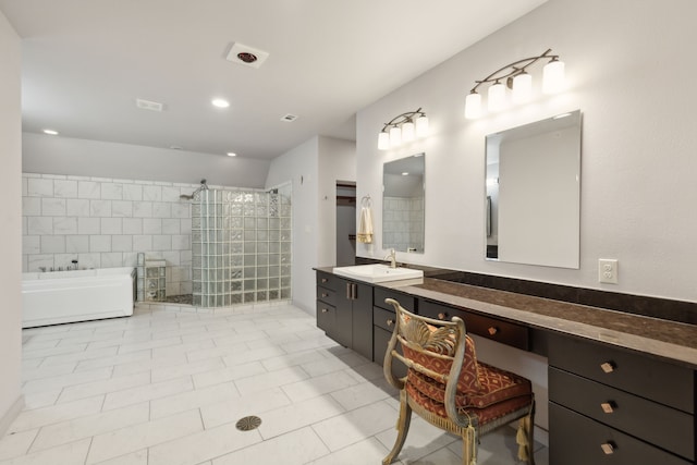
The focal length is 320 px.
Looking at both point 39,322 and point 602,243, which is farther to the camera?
point 39,322

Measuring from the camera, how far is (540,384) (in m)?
1.81

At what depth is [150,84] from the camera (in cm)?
279

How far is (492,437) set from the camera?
186 cm

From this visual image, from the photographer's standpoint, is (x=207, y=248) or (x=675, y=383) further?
(x=207, y=248)

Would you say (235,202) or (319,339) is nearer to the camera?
(319,339)

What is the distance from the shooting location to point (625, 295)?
149 centimetres

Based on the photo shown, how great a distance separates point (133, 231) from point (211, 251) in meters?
1.65

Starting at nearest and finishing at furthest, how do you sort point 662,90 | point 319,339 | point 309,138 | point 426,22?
point 662,90 → point 426,22 → point 319,339 → point 309,138

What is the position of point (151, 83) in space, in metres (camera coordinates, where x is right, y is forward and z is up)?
(-1.68, 2.77, 1.27)

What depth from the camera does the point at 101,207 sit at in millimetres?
5000

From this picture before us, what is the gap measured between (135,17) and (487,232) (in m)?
2.55

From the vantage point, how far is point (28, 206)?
4.59m

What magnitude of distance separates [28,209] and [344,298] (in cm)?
493

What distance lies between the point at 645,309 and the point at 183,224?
5.88 meters

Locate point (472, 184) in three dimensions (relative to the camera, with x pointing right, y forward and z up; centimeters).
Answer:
(86, 225, 33)

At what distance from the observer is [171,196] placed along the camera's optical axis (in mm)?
5473

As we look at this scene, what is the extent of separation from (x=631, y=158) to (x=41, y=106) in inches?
189

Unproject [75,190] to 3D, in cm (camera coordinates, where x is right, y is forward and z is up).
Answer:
(-408, 484, 63)

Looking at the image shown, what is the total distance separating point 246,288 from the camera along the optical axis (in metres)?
4.82

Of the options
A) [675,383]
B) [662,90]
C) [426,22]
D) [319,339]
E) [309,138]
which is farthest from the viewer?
[309,138]

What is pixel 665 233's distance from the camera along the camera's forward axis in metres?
1.38

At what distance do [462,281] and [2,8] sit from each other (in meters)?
3.23
